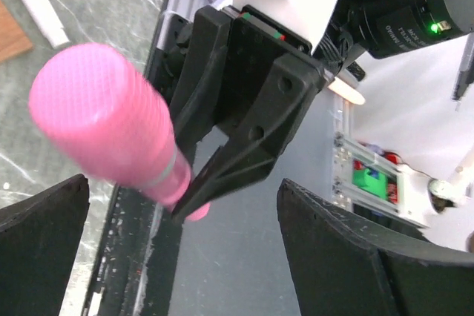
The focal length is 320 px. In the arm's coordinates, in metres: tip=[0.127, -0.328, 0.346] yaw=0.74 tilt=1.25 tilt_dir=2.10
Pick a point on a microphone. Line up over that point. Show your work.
Microphone: at (97, 106)
Spot straight below the gripper: (53, 221)
Error right in the image: about -0.050 m (measured parallel to the ground, though from here the point appears right of the landing spot)
Error up in the image: about 0.015 m
Image right, in the arm's axes = (cos(yaw), sin(yaw)) = (cos(0.74), sin(0.74)) = (0.738, 0.674)
Image up, in the arm's axes = (-sin(yaw), cos(yaw)) = (-0.674, 0.738)
Move = error right * image right + error up * image up = -0.050 * (0.738, 0.674) + 0.015 * (-0.674, 0.738) = (-0.047, -0.023) m
Target = tip + move = (0.127, -0.328) + (-0.047, -0.023) = (0.080, -0.351) m
Length of the move = sqrt((-0.047)^2 + (-0.023)^2) = 0.052 m
Lined up to begin with (within 0.02 m)? 0.052 >= 0.02, so no
